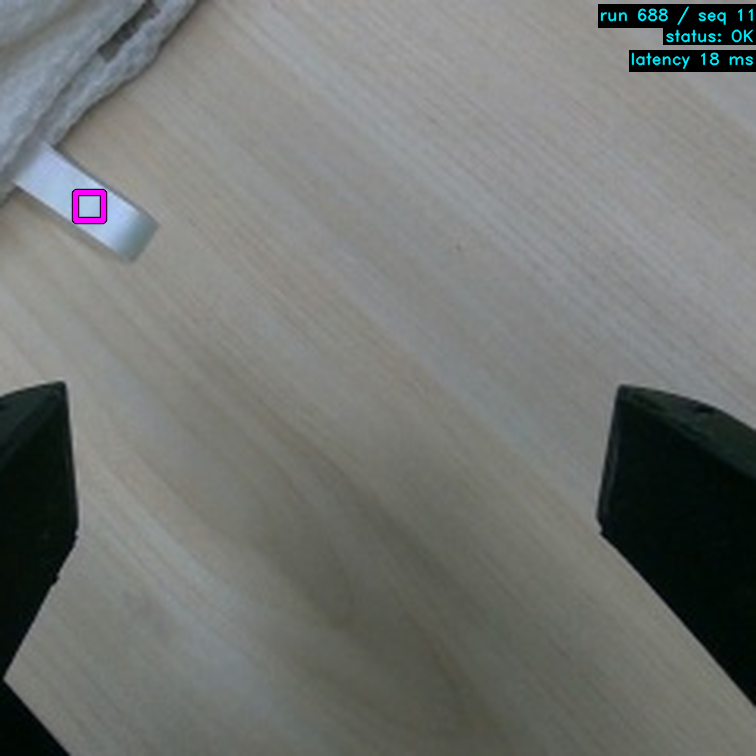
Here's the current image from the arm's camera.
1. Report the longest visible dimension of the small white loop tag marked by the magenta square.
33 mm.
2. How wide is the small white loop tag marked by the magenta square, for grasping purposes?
11 mm.
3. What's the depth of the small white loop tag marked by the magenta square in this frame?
151 mm.
